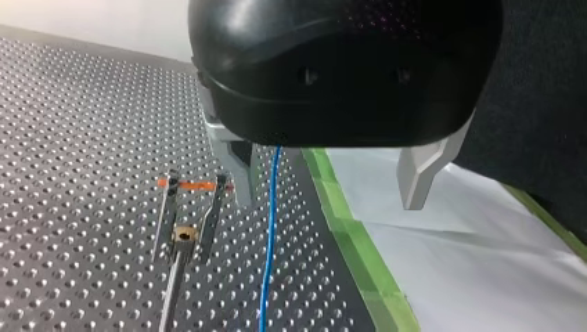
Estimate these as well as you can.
Query: Range to the point at (521, 83)?
Result: 28.7 inches
Query: What's the depth of the point at (373, 253) in this frame?
Result: 19.3 inches
Query: Relative to the camera, is the point at (108, 61) nearer than the point at (375, 278)? Return a boolean.
Result: false
Query: The point at (13, 179) is how far from the camera?
Result: 16.5 inches
Query: How much distance separates the camera from the point at (443, 302)?
Result: 18.0 inches
Query: Please estimate how far the point at (13, 179) lies from the point at (521, 83).
Result: 29.7 inches
Query: How far from the camera would you say the point at (309, 251) is?
Result: 18.1 inches
Query: Find the real distance, not the image one, between the point at (443, 302) and the point at (375, 278).
Result: 3.1 inches
